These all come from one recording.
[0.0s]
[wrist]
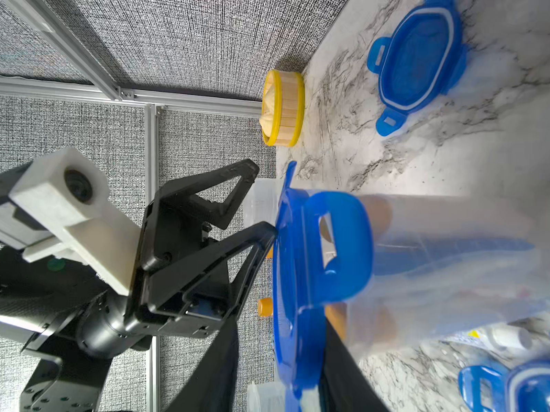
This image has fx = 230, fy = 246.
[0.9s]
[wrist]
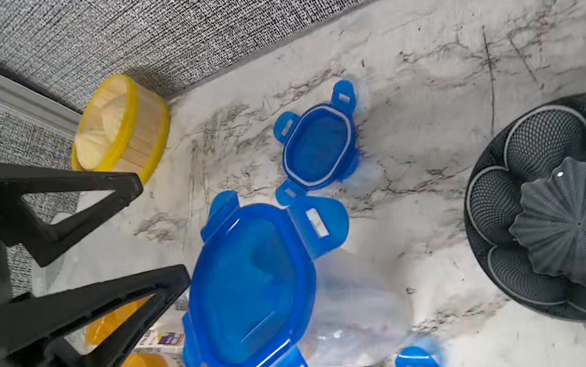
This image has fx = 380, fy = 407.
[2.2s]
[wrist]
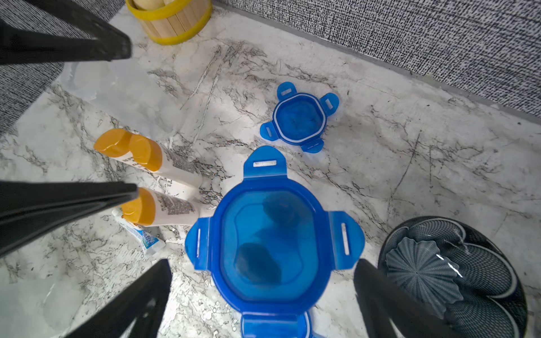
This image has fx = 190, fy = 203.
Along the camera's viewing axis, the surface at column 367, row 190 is 27.1 cm out.
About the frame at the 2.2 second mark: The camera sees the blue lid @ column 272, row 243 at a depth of 13.4 cm.
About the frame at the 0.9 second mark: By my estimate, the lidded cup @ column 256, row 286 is 20.3 cm from the camera.
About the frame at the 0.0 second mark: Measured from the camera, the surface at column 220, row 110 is 74.9 cm away.
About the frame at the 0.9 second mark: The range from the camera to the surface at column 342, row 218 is 18.7 cm.
